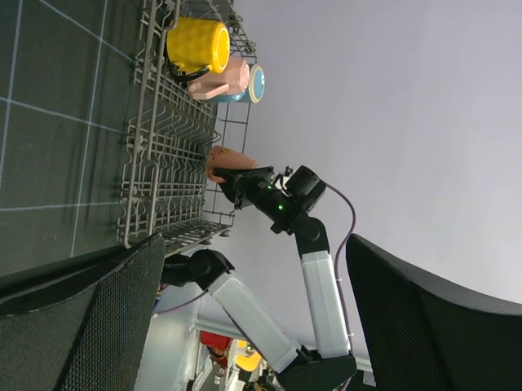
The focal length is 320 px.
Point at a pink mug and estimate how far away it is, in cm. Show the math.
Pixel: (231, 81)
Opposite edges: (196, 99), (248, 67)
Size in pixels = √((248 - 196)² + (99 - 67)²) = 61 px
True size ≈ 12.0 cm
Depth = focal length · true size / size in pixels = 320 · 12.0 / 61 = 63.0 cm
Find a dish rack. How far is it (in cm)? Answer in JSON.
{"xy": [171, 136], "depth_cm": 61.7}
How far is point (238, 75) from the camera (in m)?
0.613
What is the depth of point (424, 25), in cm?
80.1
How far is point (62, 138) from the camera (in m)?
0.373
